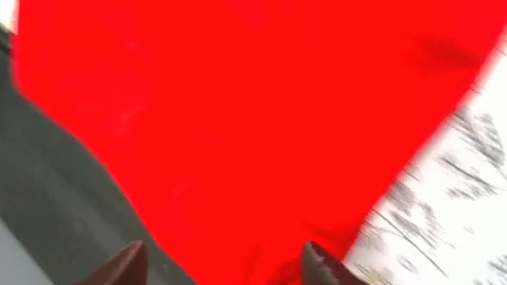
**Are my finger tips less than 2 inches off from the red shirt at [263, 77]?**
No.

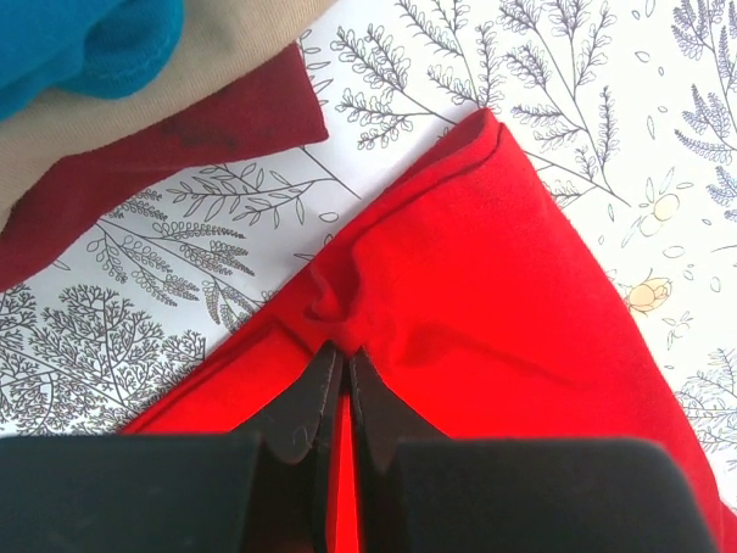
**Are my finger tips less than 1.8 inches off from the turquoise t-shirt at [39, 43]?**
No.

